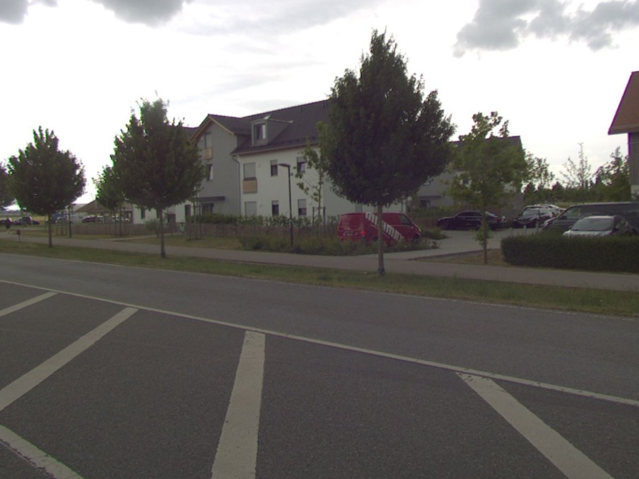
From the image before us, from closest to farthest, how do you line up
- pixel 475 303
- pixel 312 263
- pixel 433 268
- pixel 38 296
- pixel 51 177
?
pixel 475 303 → pixel 38 296 → pixel 433 268 → pixel 312 263 → pixel 51 177

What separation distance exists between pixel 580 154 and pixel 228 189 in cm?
2513

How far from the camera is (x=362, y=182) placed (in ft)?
49.4

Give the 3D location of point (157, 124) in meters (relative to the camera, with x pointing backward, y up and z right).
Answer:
(-22.99, 4.77, -6.92)

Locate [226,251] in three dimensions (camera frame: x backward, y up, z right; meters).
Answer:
(-29.04, -0.62, -4.93)

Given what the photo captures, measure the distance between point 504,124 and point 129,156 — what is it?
15.3 m

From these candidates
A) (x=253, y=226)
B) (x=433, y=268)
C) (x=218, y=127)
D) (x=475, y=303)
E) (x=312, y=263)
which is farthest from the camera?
(x=218, y=127)

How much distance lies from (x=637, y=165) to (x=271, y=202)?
2326 cm

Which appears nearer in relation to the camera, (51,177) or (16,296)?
(16,296)

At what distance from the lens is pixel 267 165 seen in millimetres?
39965

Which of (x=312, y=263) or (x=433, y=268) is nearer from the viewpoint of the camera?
(x=433, y=268)

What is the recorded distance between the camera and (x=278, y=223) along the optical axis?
34.0 metres

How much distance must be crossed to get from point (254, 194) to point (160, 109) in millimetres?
17766

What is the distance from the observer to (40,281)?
43.8 ft

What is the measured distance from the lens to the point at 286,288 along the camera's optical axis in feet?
38.1

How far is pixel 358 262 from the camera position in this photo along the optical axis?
71.1 ft

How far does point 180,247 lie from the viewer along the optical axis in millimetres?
32096

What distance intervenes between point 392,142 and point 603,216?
16.2 meters

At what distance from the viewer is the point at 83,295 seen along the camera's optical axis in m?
10.7

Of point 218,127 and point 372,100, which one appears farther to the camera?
point 218,127

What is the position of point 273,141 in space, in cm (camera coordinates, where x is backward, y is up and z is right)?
(-3971, 698, -334)

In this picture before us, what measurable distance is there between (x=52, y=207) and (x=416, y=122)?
25350 mm

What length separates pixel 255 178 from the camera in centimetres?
4102
